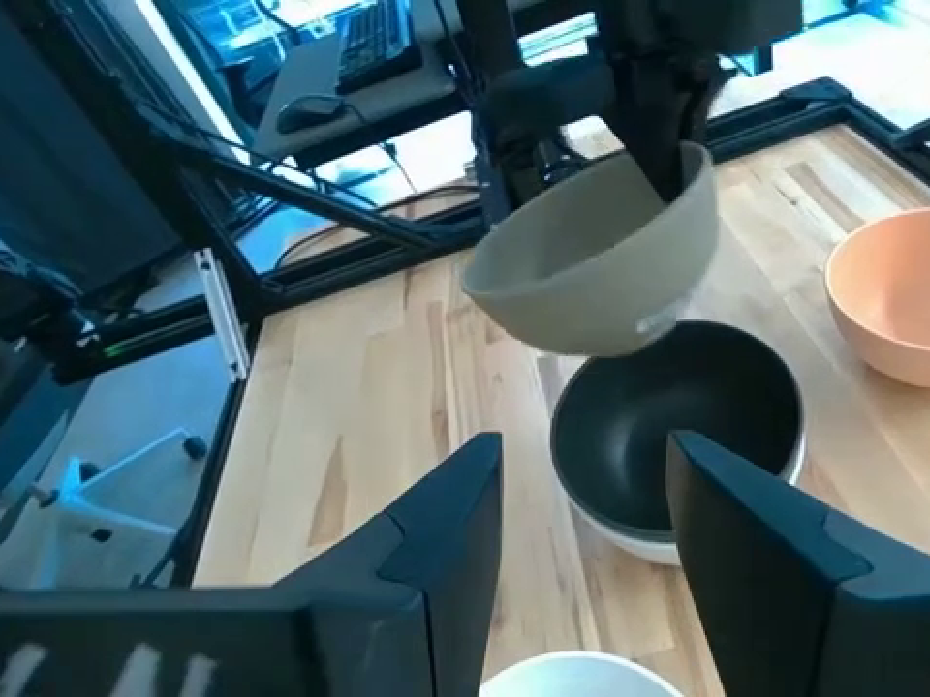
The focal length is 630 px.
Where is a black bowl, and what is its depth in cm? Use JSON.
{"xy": [708, 384], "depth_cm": 40.6}
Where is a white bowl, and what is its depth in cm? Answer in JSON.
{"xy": [580, 670], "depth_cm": 31.5}
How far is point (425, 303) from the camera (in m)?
0.702
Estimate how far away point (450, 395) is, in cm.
58.5
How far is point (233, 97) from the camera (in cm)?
316.4
